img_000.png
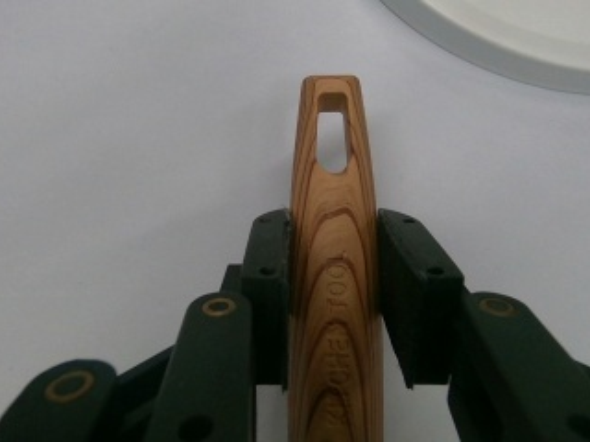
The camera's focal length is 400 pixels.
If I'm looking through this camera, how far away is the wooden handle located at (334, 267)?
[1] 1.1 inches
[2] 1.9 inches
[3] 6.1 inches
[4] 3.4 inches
4
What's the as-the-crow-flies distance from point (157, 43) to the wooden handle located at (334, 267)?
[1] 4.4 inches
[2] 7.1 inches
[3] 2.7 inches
1
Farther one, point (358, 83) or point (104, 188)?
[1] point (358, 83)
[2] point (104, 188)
2
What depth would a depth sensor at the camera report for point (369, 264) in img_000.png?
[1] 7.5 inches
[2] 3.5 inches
2
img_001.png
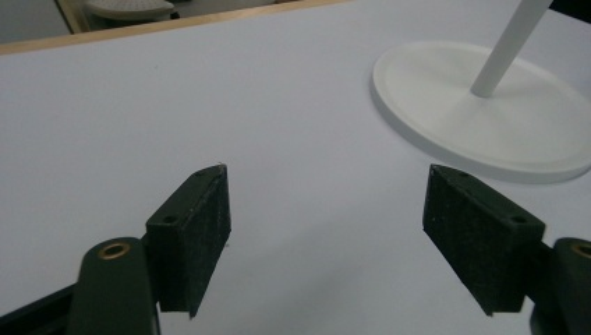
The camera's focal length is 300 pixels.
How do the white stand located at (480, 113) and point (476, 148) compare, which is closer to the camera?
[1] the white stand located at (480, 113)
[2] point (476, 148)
2
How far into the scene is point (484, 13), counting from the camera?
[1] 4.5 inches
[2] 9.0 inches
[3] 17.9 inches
3
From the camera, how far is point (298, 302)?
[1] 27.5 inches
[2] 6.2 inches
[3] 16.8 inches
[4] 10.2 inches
2
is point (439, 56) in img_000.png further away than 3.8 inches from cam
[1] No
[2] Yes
2
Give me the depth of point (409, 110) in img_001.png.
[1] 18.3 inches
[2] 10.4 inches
2
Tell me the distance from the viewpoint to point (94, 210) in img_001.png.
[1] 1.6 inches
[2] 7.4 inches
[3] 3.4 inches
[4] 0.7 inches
2
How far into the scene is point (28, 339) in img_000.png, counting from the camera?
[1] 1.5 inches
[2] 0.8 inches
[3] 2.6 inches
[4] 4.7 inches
4
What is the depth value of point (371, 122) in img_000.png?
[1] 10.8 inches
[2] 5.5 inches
2
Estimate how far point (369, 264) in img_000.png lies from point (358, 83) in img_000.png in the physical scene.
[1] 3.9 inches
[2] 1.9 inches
2
